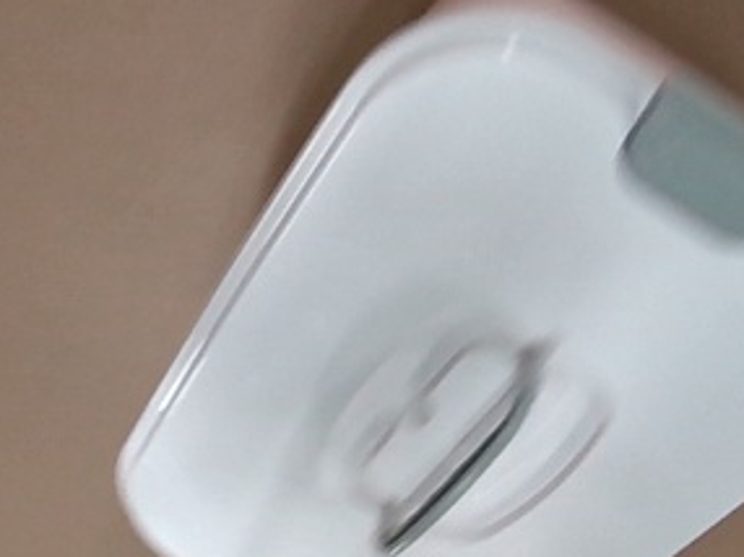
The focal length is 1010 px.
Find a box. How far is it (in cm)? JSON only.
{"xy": [544, 266], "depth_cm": 37.4}
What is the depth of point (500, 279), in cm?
38.2
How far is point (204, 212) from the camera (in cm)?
56.4
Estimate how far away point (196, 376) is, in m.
0.440
